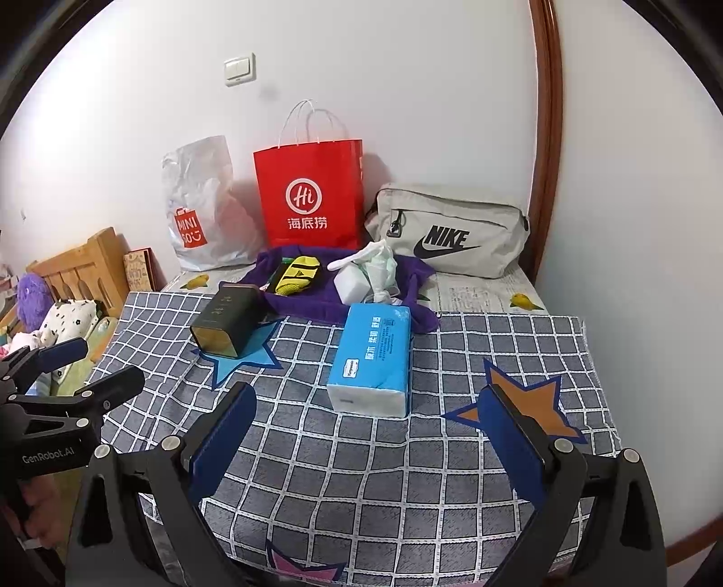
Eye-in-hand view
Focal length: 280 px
**Question:** How far is the tin at <226, 324> from me, looking through this camera? In centimetres, please. Digits only.
**Answer:** 37.2

**Question:** I want to know how far the point at <390, 380> is from the tin at <226, 324>. In centimetres, please. Digits only.
**Answer:** 25.1

**Question:** Which of these is closer to the viewer: the tissue pack at <373, 356> or the point at <504, 339>?
**Answer:** tissue pack at <373, 356>

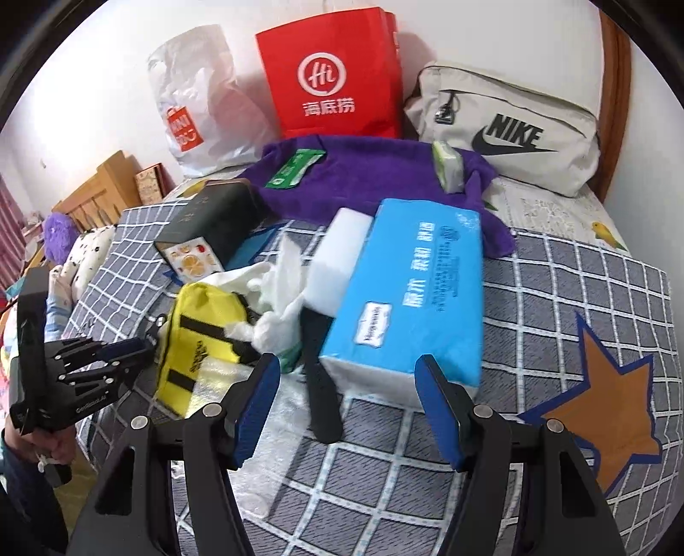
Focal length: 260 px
**Question:** How far is the blue tissue pack at <410, 295> from me, looking through this camera? In centimetres, please. Digits only.
**Answer:** 15.1

**Question:** I want to know how far the Nike bag at <508, 128> is from the red paper bag at <333, 77>. In centimetres, please. Digits only.
**Answer:** 29.2

**Question:** Which of these is closer to the viewer: the red paper bag at <333, 77> or the Nike bag at <508, 128>?
**Answer:** Nike bag

